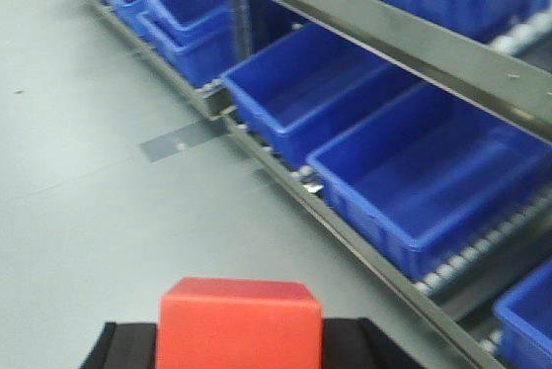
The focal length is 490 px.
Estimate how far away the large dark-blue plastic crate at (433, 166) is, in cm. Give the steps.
True size ≈ 38.0 cm
Edge pixels: (388, 103), (481, 233)
Size in the image = √((481 − 388)² + (233 − 103)²) = 160 px
Distance = focal length × true size / size in the image = 490 × 38.0 / 160 = 116.4 cm
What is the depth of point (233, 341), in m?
0.105
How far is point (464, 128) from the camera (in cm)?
127.7
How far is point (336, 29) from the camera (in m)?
0.880
